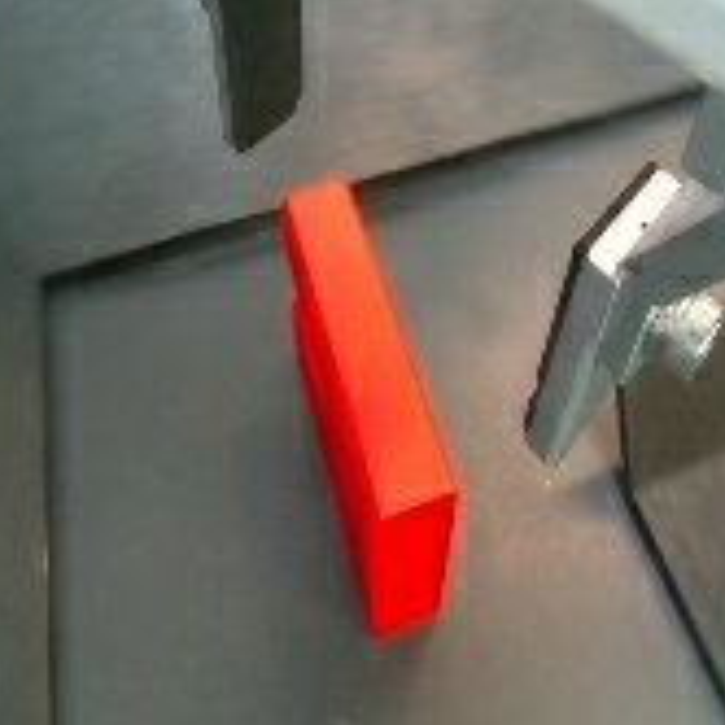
Depth estimate for the spot at pixel 198,657, please. A rough figure will do. Say it as you would aloud. Nine inches
which is deeper the spot at pixel 591,399 or the spot at pixel 705,67 The spot at pixel 591,399
How far apart, point to point, are the spot at pixel 155,513 and the spot at pixel 705,67? A rough figure will do. Say it as you would aloud. Nine inches
Depth of the spot at pixel 569,233 from the viewer? A rough figure will do. Say it as you would aloud. Thirteen inches
